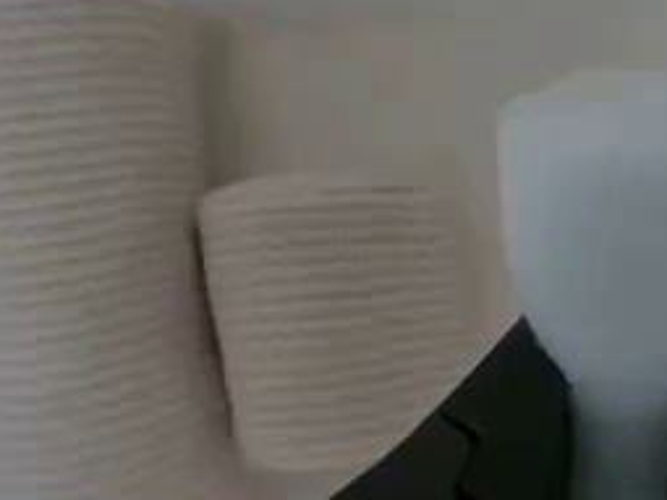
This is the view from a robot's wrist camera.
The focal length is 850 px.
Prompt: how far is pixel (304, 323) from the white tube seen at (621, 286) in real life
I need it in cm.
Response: 9.0 cm

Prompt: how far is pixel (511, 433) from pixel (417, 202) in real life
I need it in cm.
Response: 10.7 cm

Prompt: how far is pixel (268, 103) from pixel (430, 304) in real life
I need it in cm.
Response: 5.7 cm

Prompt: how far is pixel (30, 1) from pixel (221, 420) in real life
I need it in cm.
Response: 8.6 cm

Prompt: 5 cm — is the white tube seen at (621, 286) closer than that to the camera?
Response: no

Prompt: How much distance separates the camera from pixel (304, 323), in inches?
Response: About 6.5 in from the camera.

